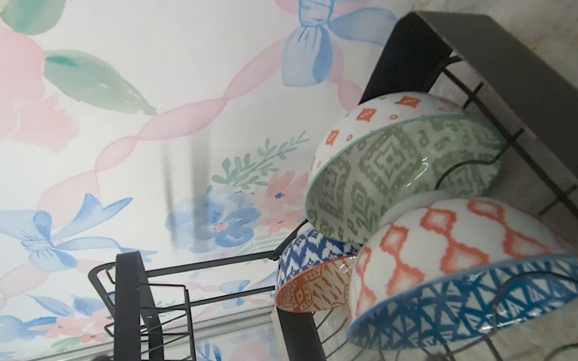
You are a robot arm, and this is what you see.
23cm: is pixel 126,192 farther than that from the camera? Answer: yep
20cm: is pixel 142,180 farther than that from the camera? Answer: yep
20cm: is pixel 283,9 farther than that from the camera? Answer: yep
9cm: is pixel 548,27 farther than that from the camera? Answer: yep
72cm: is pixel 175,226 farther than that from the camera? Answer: nope
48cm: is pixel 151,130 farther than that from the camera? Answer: nope
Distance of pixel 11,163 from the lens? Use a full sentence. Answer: Pixel 11,163 has a depth from the camera of 29.8cm.
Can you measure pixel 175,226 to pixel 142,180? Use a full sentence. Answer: The distance from pixel 175,226 to pixel 142,180 is 10.3cm.
